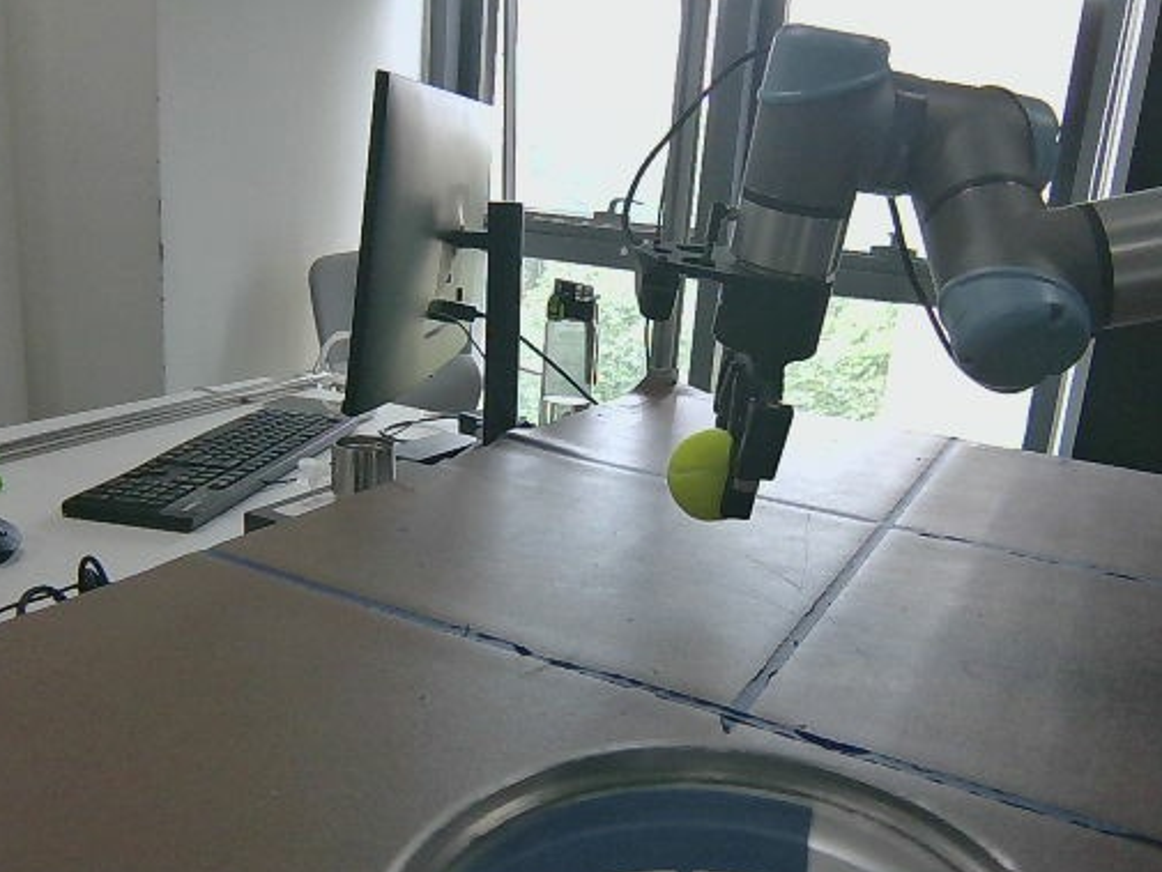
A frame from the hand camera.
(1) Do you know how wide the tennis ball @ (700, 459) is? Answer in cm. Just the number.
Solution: 4.0
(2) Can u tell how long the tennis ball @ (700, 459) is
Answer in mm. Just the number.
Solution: 56
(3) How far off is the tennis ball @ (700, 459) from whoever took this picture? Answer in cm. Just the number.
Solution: 69.4
